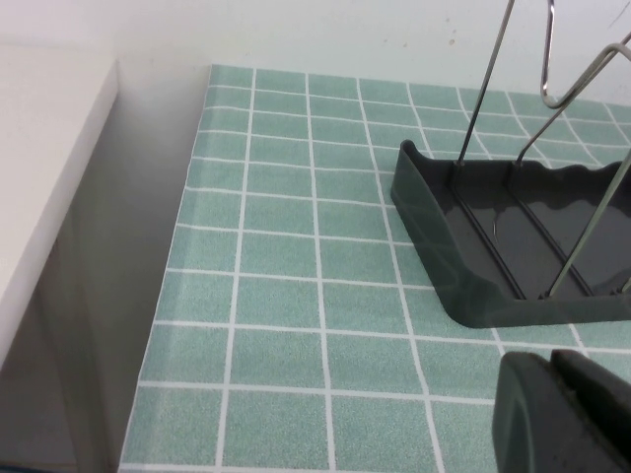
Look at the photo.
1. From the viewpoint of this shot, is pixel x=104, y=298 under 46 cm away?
Nope.
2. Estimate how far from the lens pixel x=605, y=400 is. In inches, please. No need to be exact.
Around 4 in.
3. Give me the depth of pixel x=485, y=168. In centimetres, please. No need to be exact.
Around 50 cm.
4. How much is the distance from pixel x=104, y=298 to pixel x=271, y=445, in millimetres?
Around 568 mm.
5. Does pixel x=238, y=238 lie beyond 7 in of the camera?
Yep.
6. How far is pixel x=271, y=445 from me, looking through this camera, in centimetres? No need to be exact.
Around 28 cm.
